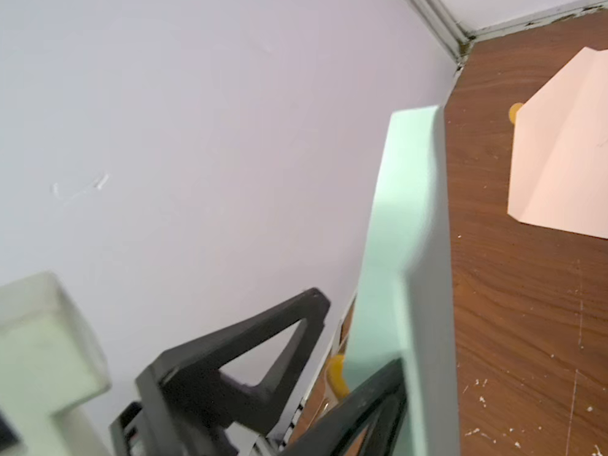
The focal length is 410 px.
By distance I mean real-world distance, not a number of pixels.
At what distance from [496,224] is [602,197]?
13.5 centimetres

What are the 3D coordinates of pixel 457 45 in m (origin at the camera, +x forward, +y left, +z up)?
(0.743, -0.283, 0.310)

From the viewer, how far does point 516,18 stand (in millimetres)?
633

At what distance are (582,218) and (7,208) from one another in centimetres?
63.2

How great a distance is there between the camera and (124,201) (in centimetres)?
59.4

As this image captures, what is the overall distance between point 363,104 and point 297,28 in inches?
5.43

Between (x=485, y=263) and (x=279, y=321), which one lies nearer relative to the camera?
(x=279, y=321)

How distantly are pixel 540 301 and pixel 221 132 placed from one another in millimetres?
468

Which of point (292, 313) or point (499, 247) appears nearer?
point (292, 313)

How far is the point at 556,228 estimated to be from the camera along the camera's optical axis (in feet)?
1.35

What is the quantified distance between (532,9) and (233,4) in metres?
0.43

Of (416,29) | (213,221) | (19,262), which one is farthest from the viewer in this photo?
(416,29)

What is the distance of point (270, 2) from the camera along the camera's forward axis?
63.8cm

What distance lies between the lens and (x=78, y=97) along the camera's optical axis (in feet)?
1.87

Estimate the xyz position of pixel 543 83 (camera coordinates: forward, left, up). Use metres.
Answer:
(0.542, -0.337, 0.195)

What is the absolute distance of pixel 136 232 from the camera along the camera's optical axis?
60.1 centimetres

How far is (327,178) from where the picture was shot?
688 millimetres

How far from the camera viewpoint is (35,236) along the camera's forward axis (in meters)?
0.57

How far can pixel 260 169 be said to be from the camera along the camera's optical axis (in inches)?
25.61

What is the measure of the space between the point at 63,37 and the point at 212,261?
28.0 centimetres

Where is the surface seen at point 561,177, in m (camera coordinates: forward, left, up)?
(0.437, -0.303, 0.060)

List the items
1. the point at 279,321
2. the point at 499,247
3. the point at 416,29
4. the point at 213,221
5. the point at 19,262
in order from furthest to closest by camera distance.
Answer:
the point at 416,29
the point at 213,221
the point at 19,262
the point at 499,247
the point at 279,321

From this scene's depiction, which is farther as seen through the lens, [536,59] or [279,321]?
[536,59]
